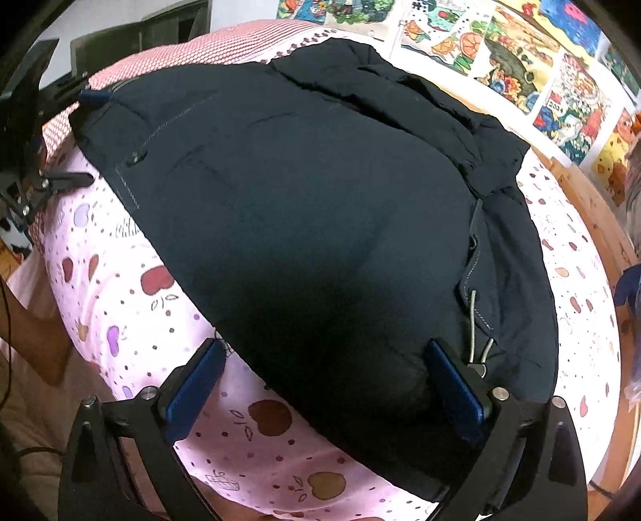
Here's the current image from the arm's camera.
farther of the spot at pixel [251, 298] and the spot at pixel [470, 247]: the spot at pixel [470, 247]
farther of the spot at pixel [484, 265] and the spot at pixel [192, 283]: the spot at pixel [484, 265]
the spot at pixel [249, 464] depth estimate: 0.089 meters
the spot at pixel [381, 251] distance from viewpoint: 0.120 meters
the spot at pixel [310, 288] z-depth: 0.109 meters
